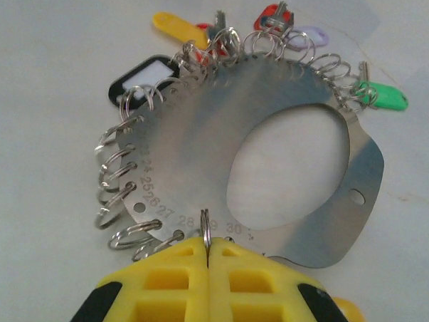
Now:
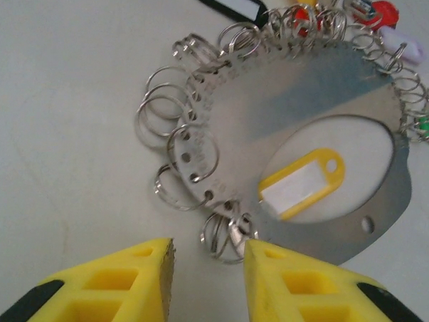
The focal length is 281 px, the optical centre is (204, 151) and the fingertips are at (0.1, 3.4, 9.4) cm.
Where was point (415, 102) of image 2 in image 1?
[343, 77]
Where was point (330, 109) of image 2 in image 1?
[267, 110]
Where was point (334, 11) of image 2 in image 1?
[227, 33]
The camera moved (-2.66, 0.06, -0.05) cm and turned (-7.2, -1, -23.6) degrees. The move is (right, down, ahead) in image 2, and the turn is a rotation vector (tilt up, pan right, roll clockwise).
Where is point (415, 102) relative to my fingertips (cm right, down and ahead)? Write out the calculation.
In image 1: (343, 77)
Lens distortion: small
With the camera's turn undone = (343, 77) rotated by (7.2, 1, 23.6) degrees = (379, 104)
Shift in x = 379 - 415 = -36 px
Pixels from centre = 379 - 204 = 175 px
Depth = (focal length · move right - pixels from centre · move ahead) / shift = (281 · (-2.66) - 175 · (-0.05)) / (-36) = (-747.46 - (-8.75)) / (-36) = -738.71 / (-36) = 20.5 cm
Right of the camera ≈ 15.6 cm
Down from the camera ≈ -3.7 cm
Offset = (right, down, depth) - fingertips = (15.6, -3.7, 20.5) - (0.1, 3.4, 9.4) = (15.5, -7.1, 11.1) cm
If I closed now, would that point be between the fingertips? no
